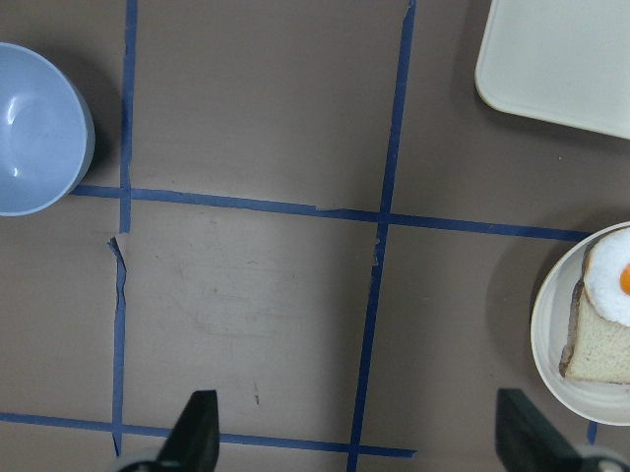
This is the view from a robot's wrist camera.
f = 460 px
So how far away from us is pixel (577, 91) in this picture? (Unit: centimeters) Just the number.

40.8

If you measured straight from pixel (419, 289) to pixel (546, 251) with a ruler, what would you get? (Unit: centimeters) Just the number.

12.5

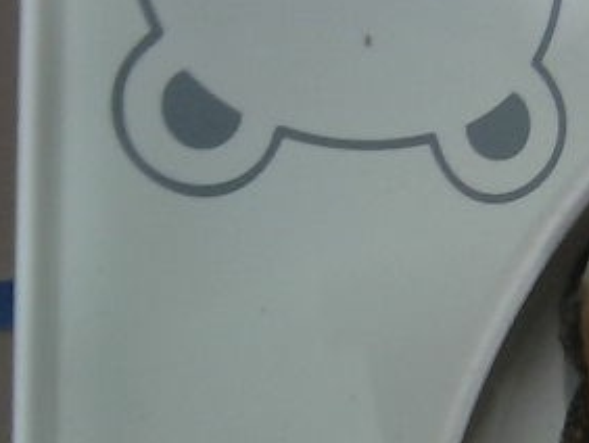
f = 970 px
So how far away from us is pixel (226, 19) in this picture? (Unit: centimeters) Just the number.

20.3

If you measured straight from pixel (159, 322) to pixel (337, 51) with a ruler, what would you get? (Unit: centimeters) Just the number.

6.8

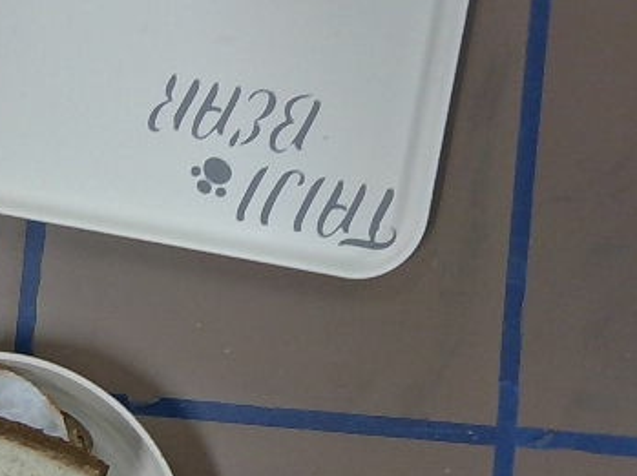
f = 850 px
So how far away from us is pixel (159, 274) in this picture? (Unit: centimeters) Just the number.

42.2

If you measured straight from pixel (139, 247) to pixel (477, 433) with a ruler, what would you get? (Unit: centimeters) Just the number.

19.2

